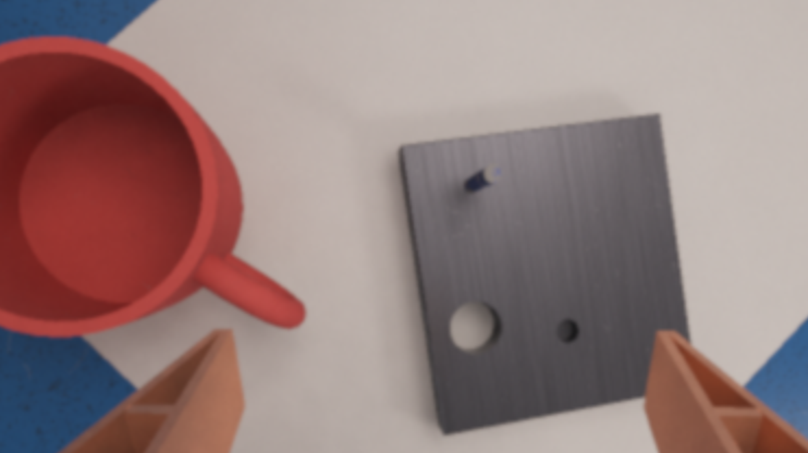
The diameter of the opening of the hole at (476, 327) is 2.0 centimeters.
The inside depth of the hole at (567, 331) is 0.8 centimeters.
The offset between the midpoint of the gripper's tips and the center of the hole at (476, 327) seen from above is 3.3 centimeters.
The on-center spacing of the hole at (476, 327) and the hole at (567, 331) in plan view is 3.6 centimeters.
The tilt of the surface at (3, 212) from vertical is 2°.
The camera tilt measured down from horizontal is 84°.
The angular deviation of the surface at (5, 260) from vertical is 2°.
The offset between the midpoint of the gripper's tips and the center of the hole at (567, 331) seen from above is 6.9 centimeters.
